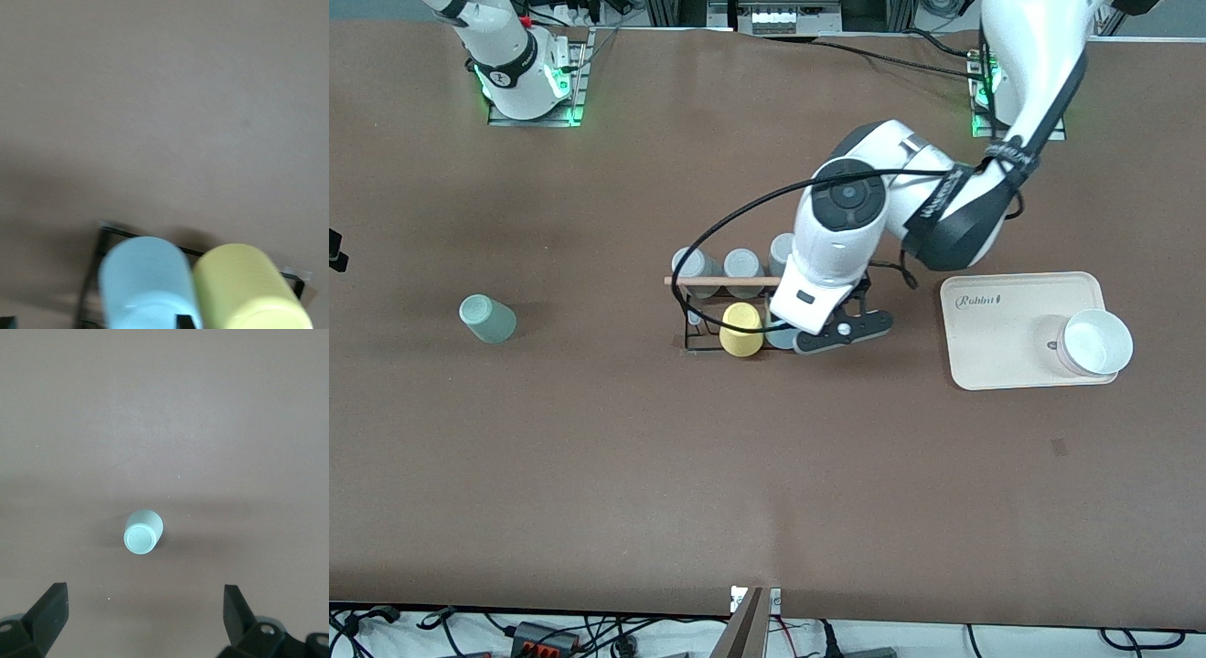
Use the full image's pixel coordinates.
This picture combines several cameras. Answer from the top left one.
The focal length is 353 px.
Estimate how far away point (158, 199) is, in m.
0.37
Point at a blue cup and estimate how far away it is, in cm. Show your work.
Pixel: (142, 305)
Endpoints: (104, 313), (194, 295)
Span in the image = √((194 - 104)² + (313 - 295)²) = 92 px
Real span ≈ 6.2 cm
Distance from the camera = focal length × real span / span in the image = 353 × 6.2 / 92 = 23.8 cm
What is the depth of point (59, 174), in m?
0.36
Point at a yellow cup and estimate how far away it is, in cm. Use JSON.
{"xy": [252, 311], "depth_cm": 22.0}
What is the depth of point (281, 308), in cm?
22.0
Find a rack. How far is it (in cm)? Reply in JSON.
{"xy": [93, 284], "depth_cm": 37.8}
